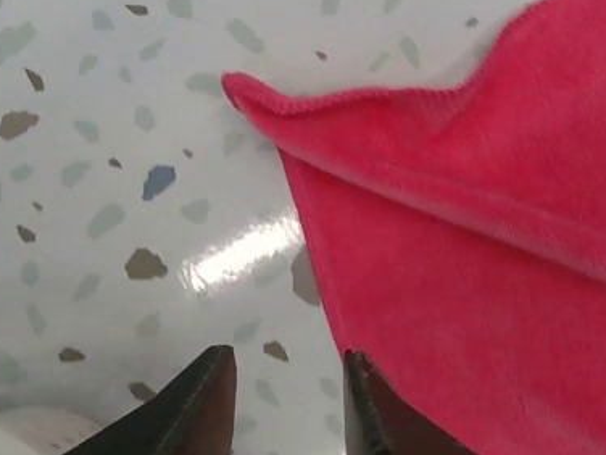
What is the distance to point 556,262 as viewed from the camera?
0.263 metres

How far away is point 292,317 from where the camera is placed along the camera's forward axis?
10.97 inches

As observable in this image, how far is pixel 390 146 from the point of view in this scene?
0.266m

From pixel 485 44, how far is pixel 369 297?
0.118 metres

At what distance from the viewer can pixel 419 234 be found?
0.888 ft

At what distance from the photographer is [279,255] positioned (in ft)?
0.915

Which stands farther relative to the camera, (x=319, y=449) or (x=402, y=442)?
(x=319, y=449)

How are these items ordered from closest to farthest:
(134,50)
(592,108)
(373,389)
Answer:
(373,389) < (592,108) < (134,50)

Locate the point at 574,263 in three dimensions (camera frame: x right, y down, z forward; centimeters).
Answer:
(11.5, 1.5, 26.2)

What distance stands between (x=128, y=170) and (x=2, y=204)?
2.49 inches

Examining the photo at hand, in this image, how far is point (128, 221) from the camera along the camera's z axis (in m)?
0.288

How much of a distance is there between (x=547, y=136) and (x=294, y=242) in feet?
0.383

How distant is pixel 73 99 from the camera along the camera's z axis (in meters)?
0.290

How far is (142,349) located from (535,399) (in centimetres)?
17.7

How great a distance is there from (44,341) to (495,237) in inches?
8.30

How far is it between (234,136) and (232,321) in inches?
3.25

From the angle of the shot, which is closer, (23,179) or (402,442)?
(402,442)

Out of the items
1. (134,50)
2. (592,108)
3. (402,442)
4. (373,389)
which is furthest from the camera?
(134,50)

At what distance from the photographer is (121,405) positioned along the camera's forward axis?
0.290m

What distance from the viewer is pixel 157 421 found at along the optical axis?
96mm

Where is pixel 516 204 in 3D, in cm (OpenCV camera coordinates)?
(9.0, -1.0, 26.3)

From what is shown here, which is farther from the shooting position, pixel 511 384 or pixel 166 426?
pixel 511 384

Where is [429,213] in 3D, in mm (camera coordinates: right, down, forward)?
(55, -6, 270)
